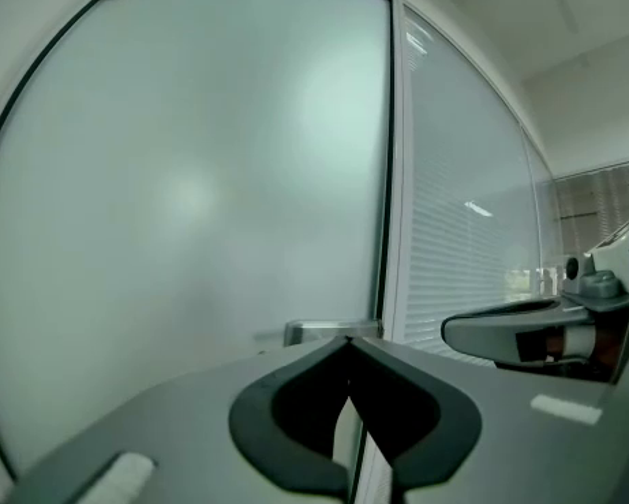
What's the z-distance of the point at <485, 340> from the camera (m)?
0.107 m
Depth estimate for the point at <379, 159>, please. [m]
0.396 m
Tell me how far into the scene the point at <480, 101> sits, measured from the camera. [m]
0.621 m
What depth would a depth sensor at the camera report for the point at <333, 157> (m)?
0.363 m
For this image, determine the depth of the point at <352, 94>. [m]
0.382 m
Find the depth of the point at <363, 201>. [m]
0.381 m
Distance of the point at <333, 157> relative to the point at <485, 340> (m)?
0.361 m
